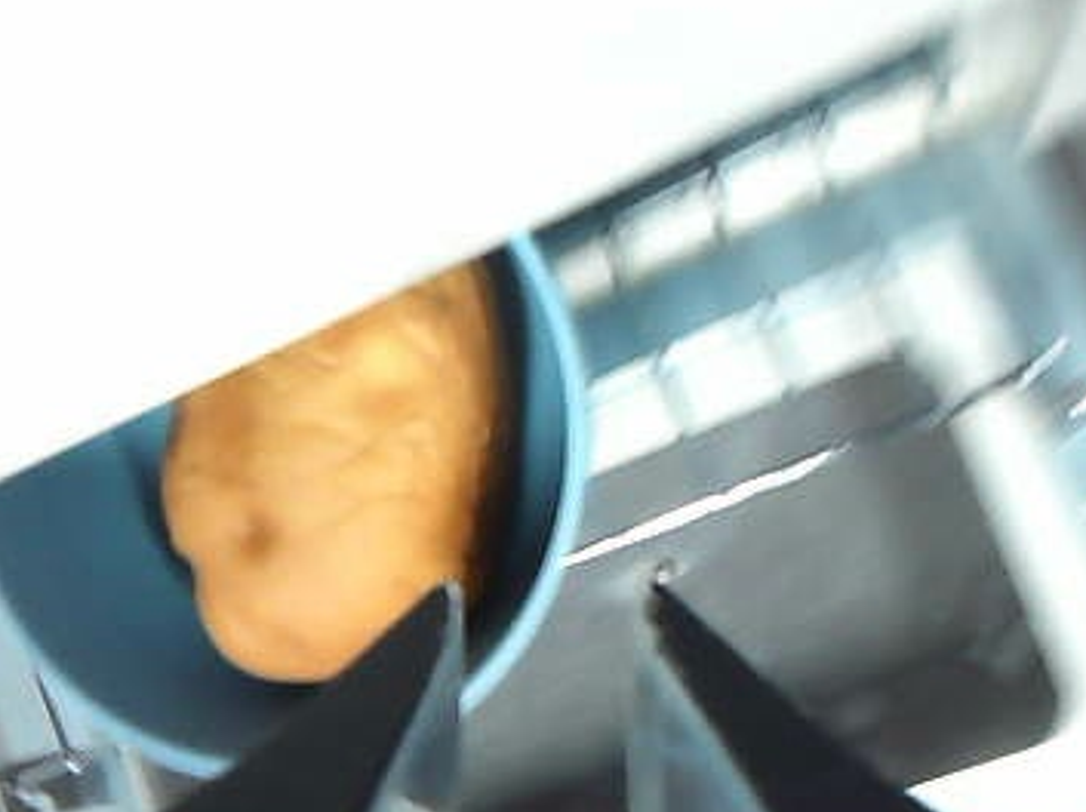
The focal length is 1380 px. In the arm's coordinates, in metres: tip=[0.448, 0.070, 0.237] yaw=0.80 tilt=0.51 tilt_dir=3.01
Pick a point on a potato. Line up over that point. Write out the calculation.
Potato: pixel (339, 481)
Going straight down, the gripper lands at: (838, 486)
Error right in the image ≈ -0.069 m
Error up in the image ≈ 0.006 m
Image right, in the arm's axes = (cos(yaw), sin(yaw)) = (cos(0.80), sin(0.80)) = (0.697, 0.717)
Image up, in the arm's axes = (-sin(yaw), cos(yaw)) = (-0.717, 0.697)
Move = error right * image right + error up * image up = -0.069 * (0.697, 0.717) + 0.006 * (-0.717, 0.697) = (-0.052, -0.045) m
Goal = tip + move = (0.448, 0.070) + (-0.052, -0.045) = (0.396, 0.025) m
Length of the move = sqrt((-0.052)^2 + (-0.045)^2) = 0.069 m
Lined up before moving (within 0.02 m)? 0.069 >= 0.02, so no
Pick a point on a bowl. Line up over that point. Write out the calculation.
Bowl: pixel (78, 576)
Going straight down, the gripper lands at: (838, 486)
Error right in the image ≈ -0.125 m
Error up in the image ≈ -0.014 m
Image right, in the arm's axes = (cos(yaw), sin(yaw)) = (cos(0.80), sin(0.80)) = (0.697, 0.717)
Image up, in the arm's axes = (-sin(yaw), cos(yaw)) = (-0.717, 0.697)
Move = error right * image right + error up * image up = -0.125 * (0.697, 0.717) + (-0.014) * (-0.717, 0.697) = (-0.077, -0.099) m
Goal = tip + move = (0.448, 0.070) + (-0.077, -0.099) = (0.371, -0.029) m
Length of the move = sqrt((-0.077)^2 + (-0.099)^2) = 0.125 m
Lined up before moving (within 0.02 m)? 0.125 >= 0.02, so no
